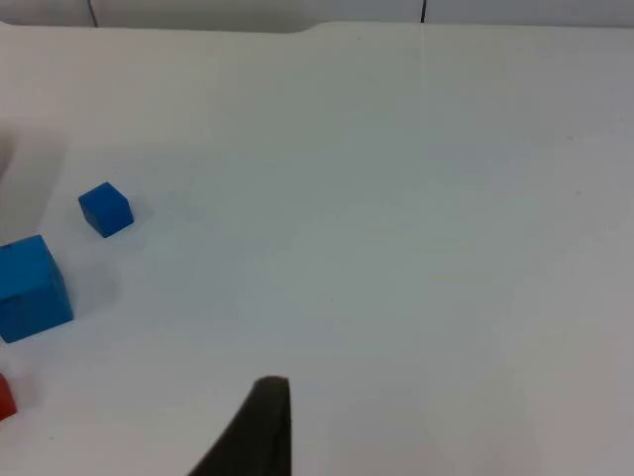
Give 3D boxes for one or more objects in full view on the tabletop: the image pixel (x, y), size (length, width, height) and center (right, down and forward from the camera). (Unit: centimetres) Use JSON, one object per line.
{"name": "small blue cube", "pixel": [104, 206], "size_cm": [3.4, 3.1, 2.9], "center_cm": [-17.7, -2.0, 51.3]}

